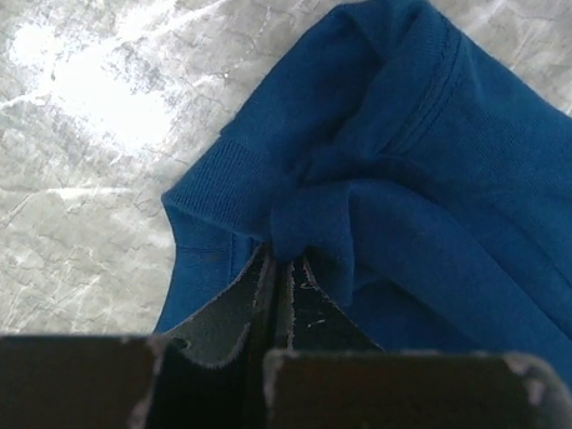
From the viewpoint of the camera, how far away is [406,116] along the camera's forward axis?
137 millimetres

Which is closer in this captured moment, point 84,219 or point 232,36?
point 232,36

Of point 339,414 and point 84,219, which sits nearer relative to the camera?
point 339,414

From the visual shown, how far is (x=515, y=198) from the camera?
154mm

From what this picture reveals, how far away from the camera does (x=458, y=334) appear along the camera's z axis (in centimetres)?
17.3

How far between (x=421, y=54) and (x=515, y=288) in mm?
91

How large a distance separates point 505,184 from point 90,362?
14.4cm

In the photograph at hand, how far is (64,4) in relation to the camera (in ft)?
0.419

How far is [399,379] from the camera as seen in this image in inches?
1.27

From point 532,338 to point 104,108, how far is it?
165 mm

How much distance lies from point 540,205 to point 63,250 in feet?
0.510

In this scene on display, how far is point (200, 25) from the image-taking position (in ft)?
0.430

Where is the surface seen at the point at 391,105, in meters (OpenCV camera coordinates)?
(0.030, -0.031, 0.136)

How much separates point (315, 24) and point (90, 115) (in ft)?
0.226

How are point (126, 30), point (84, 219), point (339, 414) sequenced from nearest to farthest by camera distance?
point (339, 414), point (126, 30), point (84, 219)

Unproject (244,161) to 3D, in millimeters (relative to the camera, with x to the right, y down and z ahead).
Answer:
(-12, -15, 142)

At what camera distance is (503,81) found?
0.448 ft

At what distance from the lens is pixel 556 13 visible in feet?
0.435

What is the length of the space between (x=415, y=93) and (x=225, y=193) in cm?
6.1

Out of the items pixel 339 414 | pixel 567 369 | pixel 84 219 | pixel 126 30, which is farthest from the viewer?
pixel 567 369

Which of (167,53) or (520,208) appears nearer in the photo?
(167,53)

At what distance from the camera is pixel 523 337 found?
17.5cm

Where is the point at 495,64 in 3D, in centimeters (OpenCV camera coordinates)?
(5.9, -4.3, 13.5)
